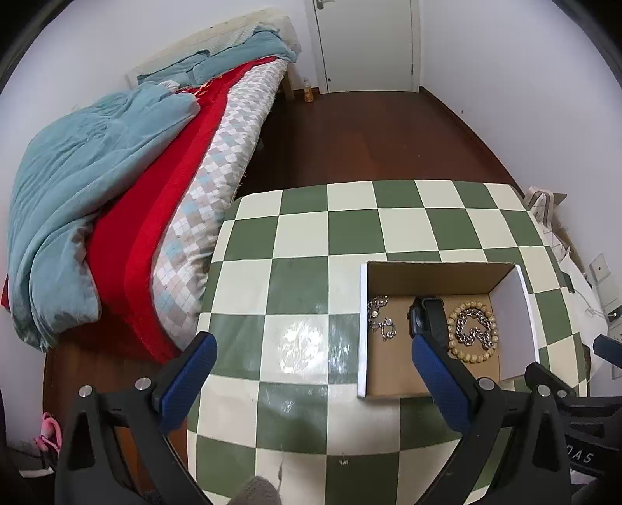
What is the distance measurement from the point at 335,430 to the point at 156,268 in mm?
335

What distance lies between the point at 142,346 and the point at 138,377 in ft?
1.694

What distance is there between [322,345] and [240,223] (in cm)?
23.6

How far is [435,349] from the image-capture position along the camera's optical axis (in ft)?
0.289

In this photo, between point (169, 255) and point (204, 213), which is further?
point (204, 213)

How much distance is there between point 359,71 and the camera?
1.584 m

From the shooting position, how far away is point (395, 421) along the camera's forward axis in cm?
19.8

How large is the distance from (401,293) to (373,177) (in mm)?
927

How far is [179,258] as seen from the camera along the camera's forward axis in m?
0.341

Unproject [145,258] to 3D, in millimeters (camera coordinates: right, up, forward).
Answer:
(-260, 9, 307)

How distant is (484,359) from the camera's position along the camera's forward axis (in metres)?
0.206

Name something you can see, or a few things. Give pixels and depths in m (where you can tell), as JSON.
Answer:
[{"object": "black band", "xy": [426, 317]}, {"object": "wooden bead bracelet", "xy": [471, 359]}, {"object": "open cardboard box", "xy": [364, 330], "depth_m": 0.187}, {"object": "bed", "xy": [163, 187], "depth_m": 0.403}, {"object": "thin silver bracelet", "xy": [381, 323]}, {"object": "heavy silver chain", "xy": [472, 332]}]

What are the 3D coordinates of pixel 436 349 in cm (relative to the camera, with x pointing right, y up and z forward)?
(5.3, -3.7, 8.8)

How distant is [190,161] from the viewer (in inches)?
18.00

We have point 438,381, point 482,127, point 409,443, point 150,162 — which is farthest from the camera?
point 482,127

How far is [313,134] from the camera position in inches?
53.16

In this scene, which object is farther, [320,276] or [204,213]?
[204,213]

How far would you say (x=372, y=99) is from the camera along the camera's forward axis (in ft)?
5.328
